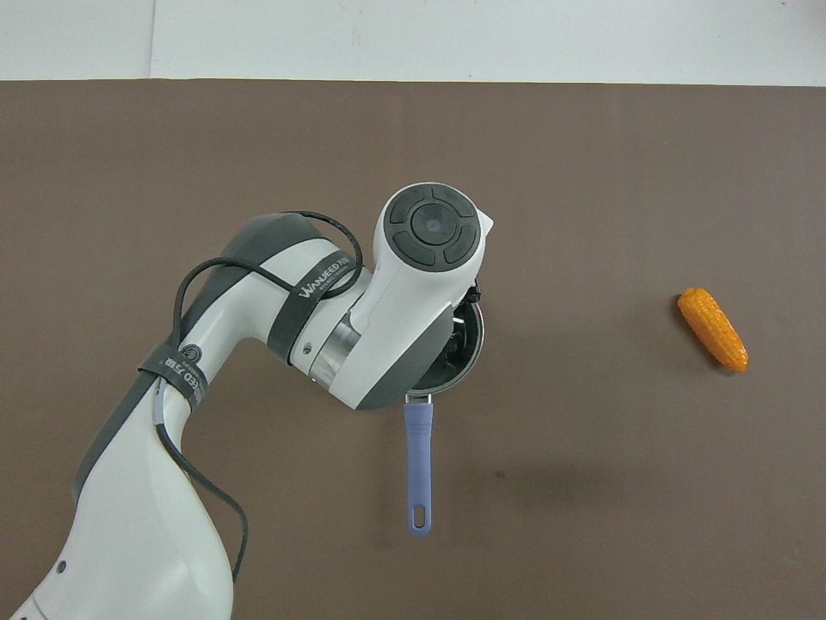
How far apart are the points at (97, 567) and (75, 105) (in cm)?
82.2
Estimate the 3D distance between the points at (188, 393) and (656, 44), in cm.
91.8
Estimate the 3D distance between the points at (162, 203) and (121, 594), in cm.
68.0
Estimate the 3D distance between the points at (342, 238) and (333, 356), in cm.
48.3
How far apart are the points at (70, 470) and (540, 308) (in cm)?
71.6
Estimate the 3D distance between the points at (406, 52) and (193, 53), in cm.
33.8
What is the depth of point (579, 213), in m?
0.899
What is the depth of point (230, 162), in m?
0.909
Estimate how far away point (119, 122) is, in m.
0.920
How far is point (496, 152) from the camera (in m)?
0.921
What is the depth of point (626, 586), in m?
0.828
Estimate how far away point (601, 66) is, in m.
0.945
